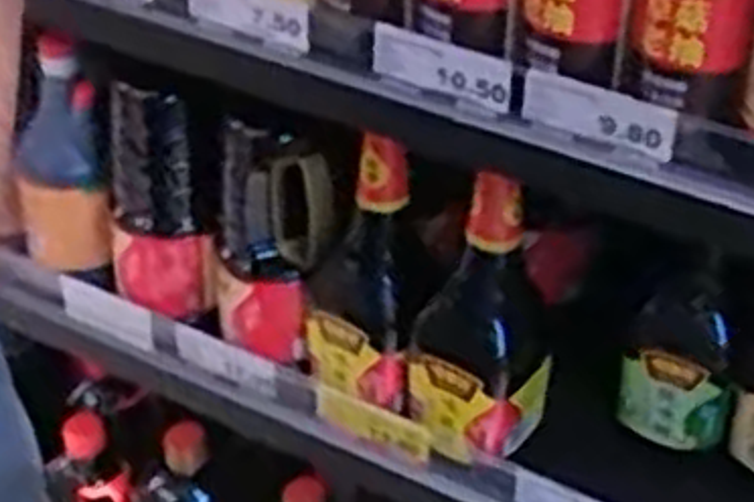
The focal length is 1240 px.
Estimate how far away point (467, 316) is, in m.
0.793
